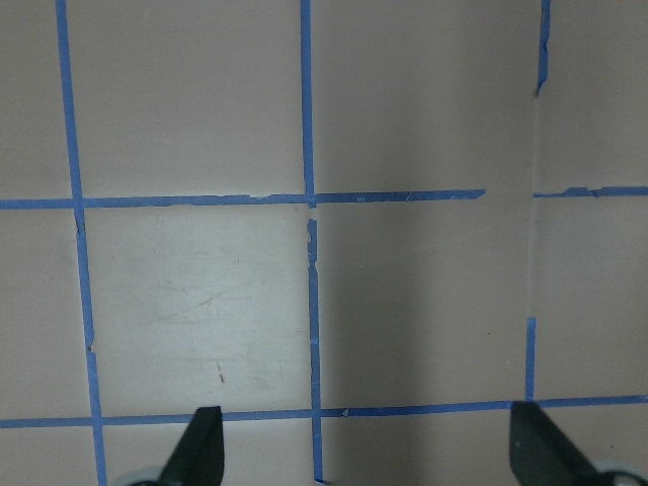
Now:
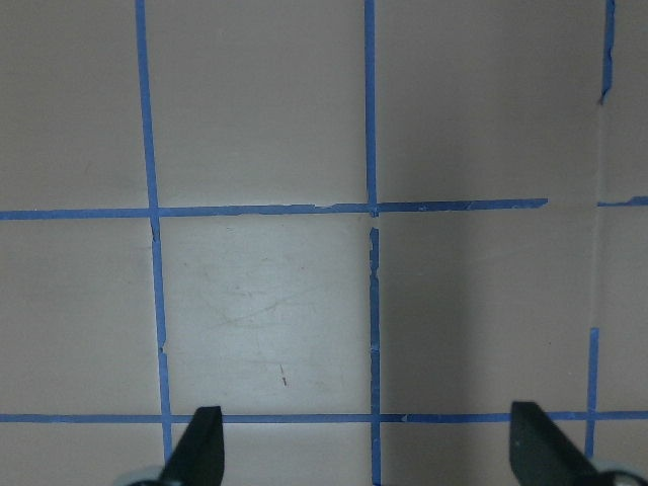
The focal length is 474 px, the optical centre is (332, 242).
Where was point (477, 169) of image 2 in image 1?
[415, 159]
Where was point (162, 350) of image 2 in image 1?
[90, 350]
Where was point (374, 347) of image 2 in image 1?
[313, 341]
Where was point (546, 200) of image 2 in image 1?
[483, 191]
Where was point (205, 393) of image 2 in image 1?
[137, 393]
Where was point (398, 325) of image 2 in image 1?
[338, 318]
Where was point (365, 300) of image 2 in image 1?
[303, 293]
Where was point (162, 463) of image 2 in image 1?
[93, 467]
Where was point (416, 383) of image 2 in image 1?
[357, 376]
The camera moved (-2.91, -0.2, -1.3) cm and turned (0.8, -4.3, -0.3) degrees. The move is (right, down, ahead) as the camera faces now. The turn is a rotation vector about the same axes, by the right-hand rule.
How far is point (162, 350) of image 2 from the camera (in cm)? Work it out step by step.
In image 1: (90, 350)
Lens distortion: small
With the camera's turn undone = (90, 350) rotated by (-0.8, 4.3, 0.3) degrees = (132, 352)
Disparity in x = 132 - 162 = -30 px
Pixels from centre = 132 - 332 = -200 px
Depth = (focal length × move right - pixels from centre × move ahead) / disparity = (474 × (-2.91) - (-200) × (-1.3)) / (-30) = (-1379.34 - 260) / (-30) = -1639.34 / (-30) = 54.6 cm
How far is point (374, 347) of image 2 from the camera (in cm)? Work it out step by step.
In image 1: (313, 341)
Lens distortion: small
With the camera's turn undone = (313, 341) rotated by (-0.8, 4.3, 0.3) degrees = (348, 348)
Disparity in x = 348 - 374 = -26 px
Pixels from centre = 348 - 332 = 16 px
Depth = (focal length × move right - pixels from centre × move ahead) / disparity = (474 × (-2.91) - 16 × (-1.3)) / (-26) = (-1379.34 - (-20.8)) / (-26) = -1358.54 / (-26) = 52.3 cm
